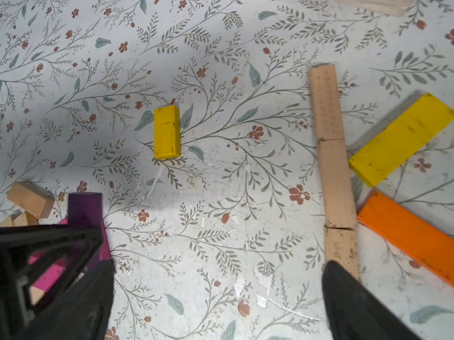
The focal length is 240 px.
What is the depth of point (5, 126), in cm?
40.1
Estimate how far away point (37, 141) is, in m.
0.368
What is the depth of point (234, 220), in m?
0.251
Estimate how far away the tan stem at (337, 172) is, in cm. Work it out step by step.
True size ≈ 2.7 cm
Edge pixels: (319, 174), (350, 171)
Size in the image = sqrt((350 - 319)^2 + (174 - 171)^2) = 31 px
Distance = focal length * true size / size in the image = 240 * 2.7 / 31 = 20.9 cm
